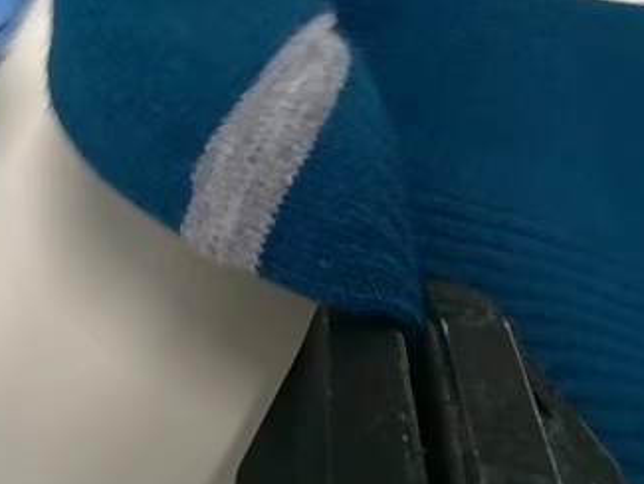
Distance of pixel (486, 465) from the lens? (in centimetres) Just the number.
6.2
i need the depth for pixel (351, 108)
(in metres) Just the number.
0.081
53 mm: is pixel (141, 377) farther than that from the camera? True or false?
true
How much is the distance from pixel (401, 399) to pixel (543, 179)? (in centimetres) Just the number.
5.1
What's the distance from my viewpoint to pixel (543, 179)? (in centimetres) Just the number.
10.7
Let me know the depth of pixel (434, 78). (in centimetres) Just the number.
11.3
